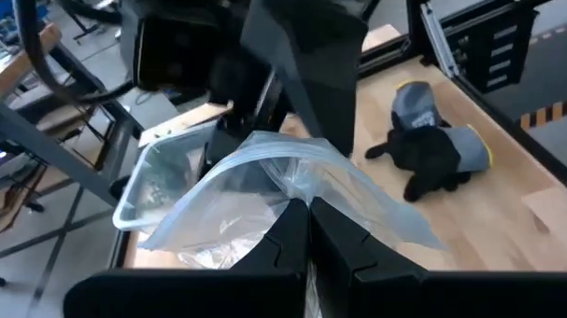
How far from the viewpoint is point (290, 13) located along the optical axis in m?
0.134

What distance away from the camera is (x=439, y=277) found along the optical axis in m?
0.035

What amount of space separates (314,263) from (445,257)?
0.377 metres

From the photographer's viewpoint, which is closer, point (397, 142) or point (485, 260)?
point (485, 260)

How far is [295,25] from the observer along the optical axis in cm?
13.6

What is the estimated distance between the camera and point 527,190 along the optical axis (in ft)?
1.333

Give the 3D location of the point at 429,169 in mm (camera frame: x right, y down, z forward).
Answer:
(209, 15, 434)

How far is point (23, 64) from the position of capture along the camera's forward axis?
49.66 inches

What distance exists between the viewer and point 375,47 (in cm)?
71.2

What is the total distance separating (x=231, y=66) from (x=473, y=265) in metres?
0.382

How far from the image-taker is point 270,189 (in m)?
0.123

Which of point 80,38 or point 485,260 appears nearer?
point 485,260

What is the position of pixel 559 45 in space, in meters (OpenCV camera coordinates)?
(1.320, -0.546, 1.445)

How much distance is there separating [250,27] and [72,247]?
237.0 centimetres

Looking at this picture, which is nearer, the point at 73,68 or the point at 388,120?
the point at 388,120

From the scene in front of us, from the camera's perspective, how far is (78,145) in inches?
65.97

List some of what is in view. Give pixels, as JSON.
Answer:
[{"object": "clear bag", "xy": [299, 193]}]

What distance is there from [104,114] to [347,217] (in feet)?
6.829
